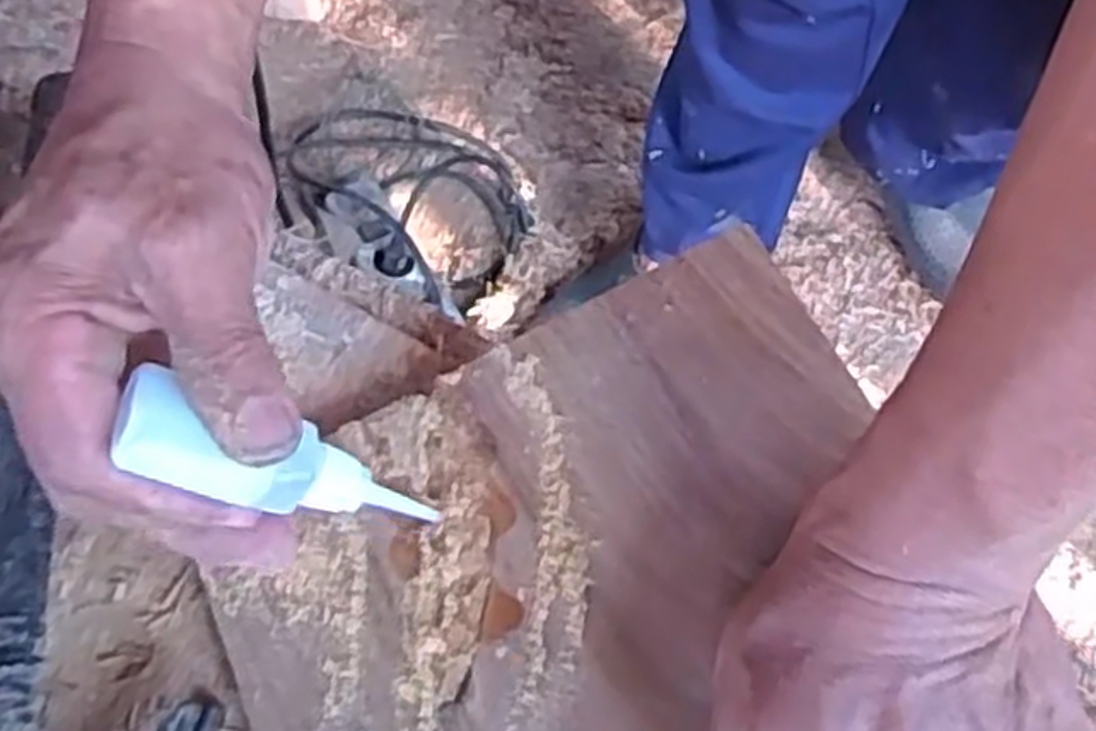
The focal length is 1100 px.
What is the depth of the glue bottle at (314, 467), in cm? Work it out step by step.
Endpoints: (121, 395), (441, 519)
Physical span ≈ 9.2 cm
Span in the image = √((441 - 121)² + (519 - 395)²) = 343 px
Depth = focal length · physical span / span in the image = 1100 · 9.2 / 343 = 29.5 cm
